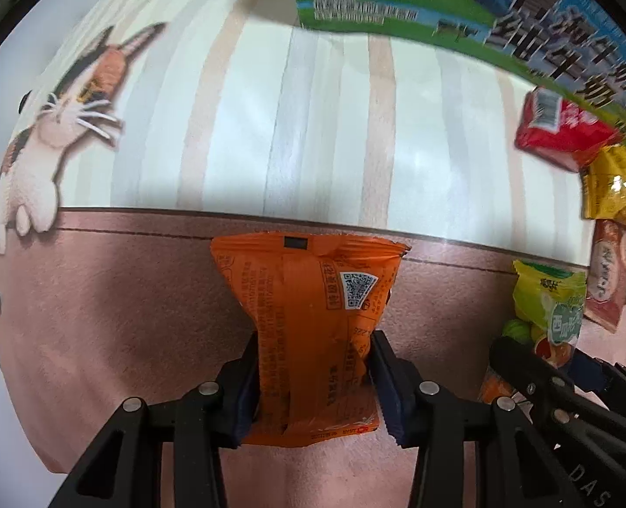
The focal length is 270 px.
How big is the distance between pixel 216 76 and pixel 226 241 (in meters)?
0.118

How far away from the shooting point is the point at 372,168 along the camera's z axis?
0.140 metres

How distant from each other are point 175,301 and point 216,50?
0.546 ft

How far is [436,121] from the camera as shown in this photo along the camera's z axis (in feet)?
0.456

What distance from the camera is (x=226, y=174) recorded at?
0.458 feet

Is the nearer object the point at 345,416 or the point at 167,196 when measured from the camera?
the point at 345,416

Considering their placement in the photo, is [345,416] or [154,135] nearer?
[345,416]

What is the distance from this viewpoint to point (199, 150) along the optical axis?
13.9cm

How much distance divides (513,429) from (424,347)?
89 millimetres

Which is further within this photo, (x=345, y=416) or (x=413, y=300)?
(x=413, y=300)

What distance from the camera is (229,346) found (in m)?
0.137

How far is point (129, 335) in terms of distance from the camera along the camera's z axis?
13.6 cm

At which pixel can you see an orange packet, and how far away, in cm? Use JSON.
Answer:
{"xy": [311, 333], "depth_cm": 8.8}

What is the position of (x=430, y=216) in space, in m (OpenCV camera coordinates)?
(0.066, -0.021, 0.140)

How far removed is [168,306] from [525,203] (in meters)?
0.235

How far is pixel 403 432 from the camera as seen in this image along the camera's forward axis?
0.062 metres

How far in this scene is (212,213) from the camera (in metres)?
0.139

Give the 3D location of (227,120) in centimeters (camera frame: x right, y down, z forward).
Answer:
(-5.0, -7.9, 13.9)

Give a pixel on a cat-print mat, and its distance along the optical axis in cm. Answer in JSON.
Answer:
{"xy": [236, 145], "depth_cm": 14.0}
